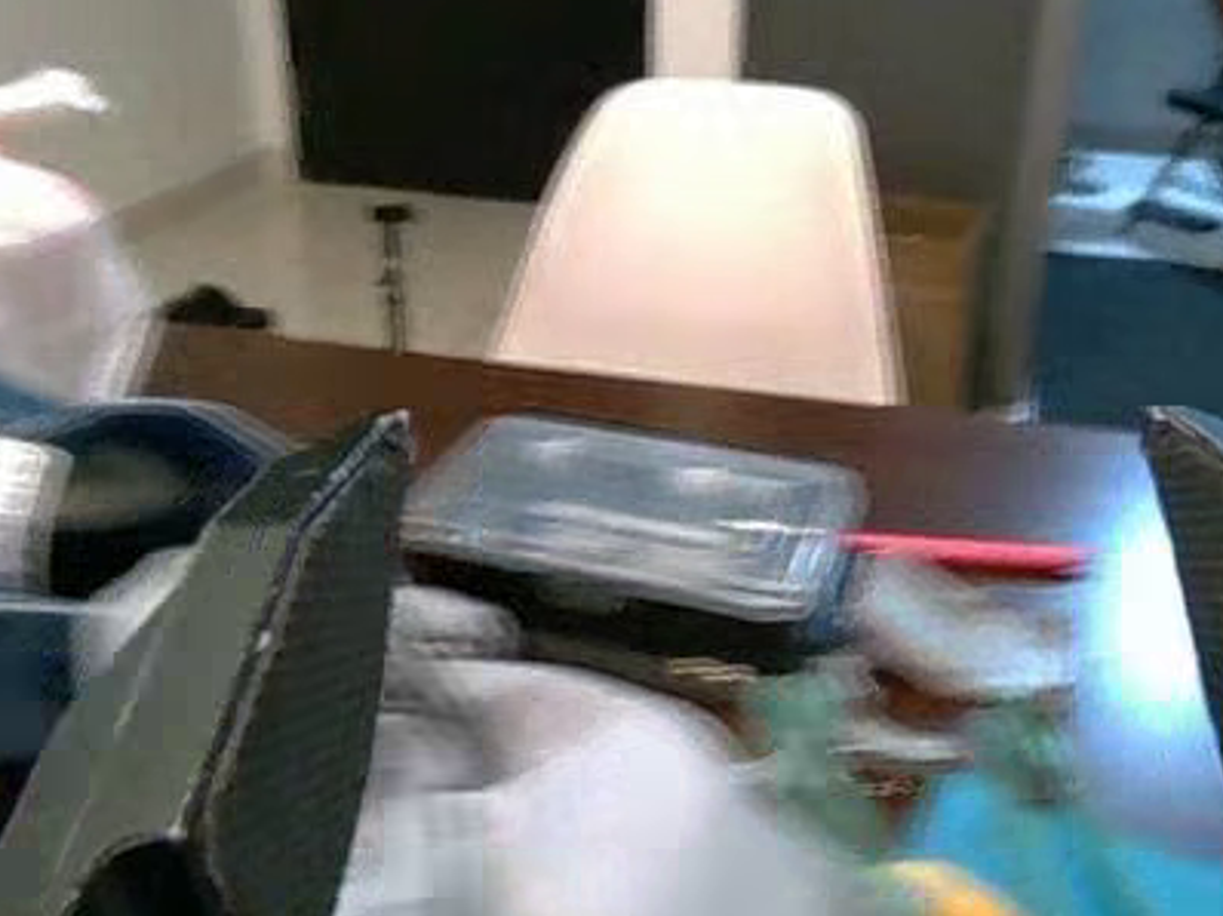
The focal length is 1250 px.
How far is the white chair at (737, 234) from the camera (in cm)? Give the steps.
True span ≈ 29.4 cm
Edges: (536, 212), (887, 251)
Span in the image = √((887 − 536)² + (251 − 212)²) = 353 px
Depth = focal length × true span / span in the image = 1250 × 29.4 / 353 = 104.1 cm
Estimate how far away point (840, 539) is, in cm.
44.0
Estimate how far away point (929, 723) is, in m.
0.394
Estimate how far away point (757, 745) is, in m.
0.397
